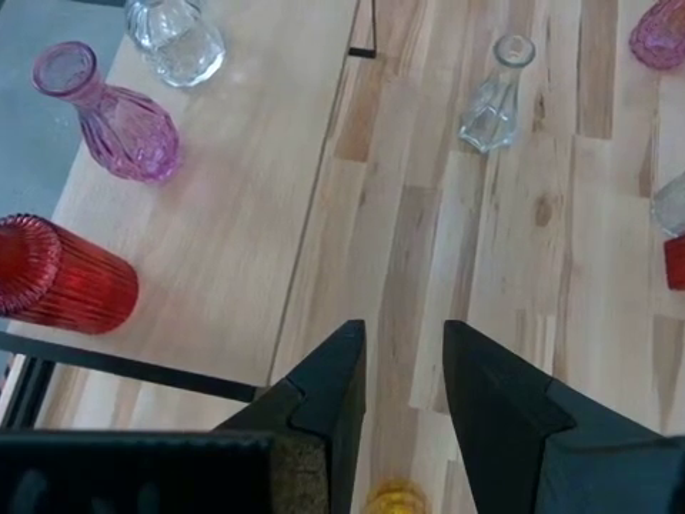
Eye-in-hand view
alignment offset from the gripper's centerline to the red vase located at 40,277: 19.0 cm left, 3.9 cm down
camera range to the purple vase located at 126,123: 30.3 cm
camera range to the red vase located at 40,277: 25.0 cm
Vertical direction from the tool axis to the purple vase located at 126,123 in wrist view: up
